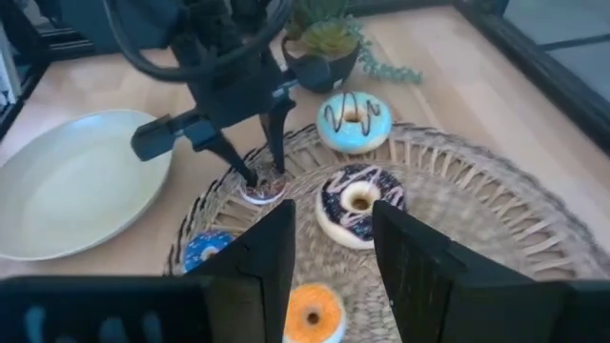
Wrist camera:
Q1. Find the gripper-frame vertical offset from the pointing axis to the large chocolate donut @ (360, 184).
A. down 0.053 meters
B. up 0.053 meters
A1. A

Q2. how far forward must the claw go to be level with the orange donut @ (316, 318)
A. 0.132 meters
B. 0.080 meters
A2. B

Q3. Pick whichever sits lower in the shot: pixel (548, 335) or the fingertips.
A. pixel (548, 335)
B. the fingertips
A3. A

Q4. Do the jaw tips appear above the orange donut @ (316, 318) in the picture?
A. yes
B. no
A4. A

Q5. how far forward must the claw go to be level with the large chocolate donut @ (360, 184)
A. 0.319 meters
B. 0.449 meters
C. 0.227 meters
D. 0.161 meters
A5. D

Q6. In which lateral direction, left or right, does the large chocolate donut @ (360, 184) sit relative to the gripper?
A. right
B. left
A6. A

